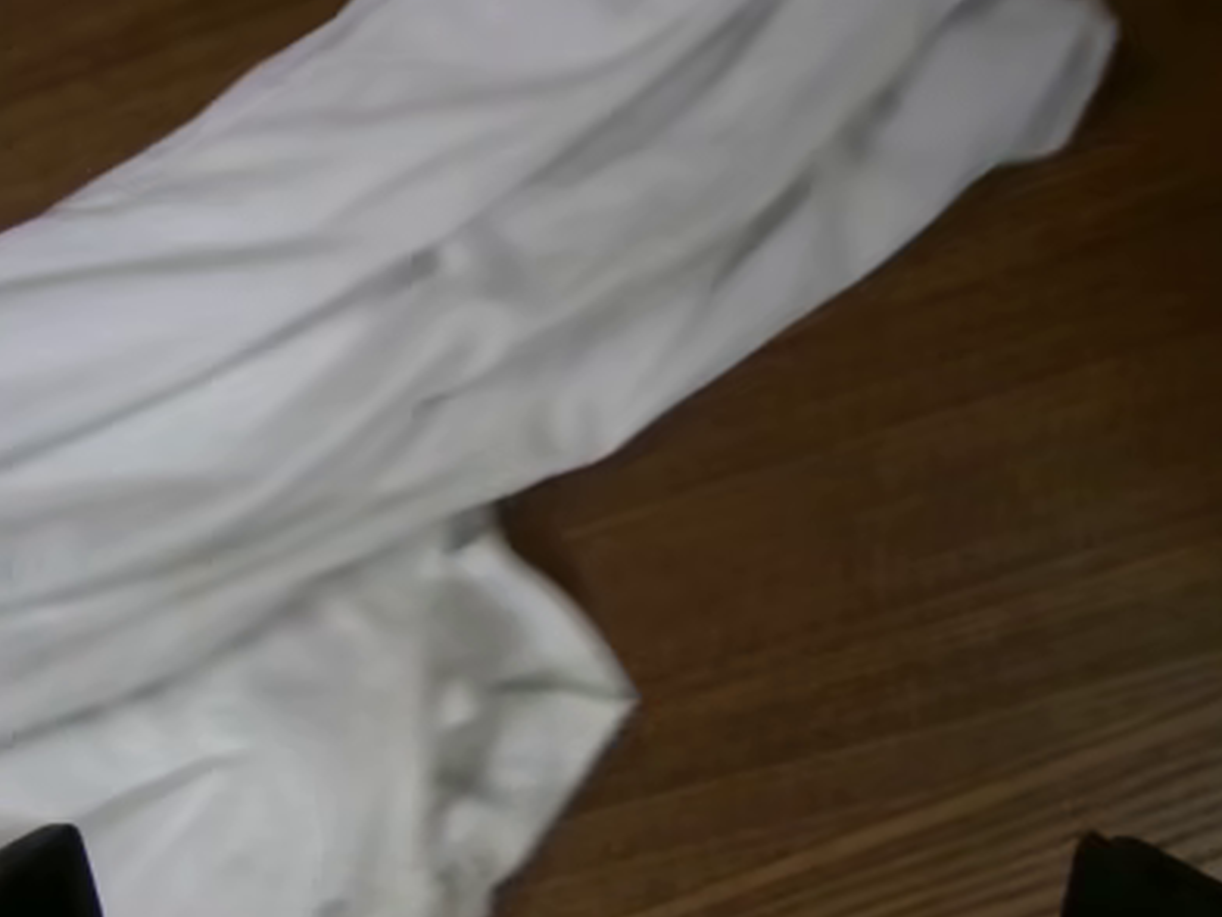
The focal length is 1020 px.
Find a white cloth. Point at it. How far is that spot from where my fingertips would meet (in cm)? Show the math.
Where the fingertips would meet: at (599, 879), depth ≈ 9.5 cm
White cloth: at (67, 562), depth ≈ 26.7 cm
Ahead = object depth - fingertip depth = 26.7 - 9.5 = 17.2 cm
Right of the fingertips ≈ -14.2 cm
Down from the fingertips ≈ -2.0 cm
Total distance = √(ahead² + right² + down²) = √(17.2² + (-14.2)² + (-2.0)²) = 22.4 cm
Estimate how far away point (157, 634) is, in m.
0.262
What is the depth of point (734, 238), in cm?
26.7
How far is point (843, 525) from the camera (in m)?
0.253
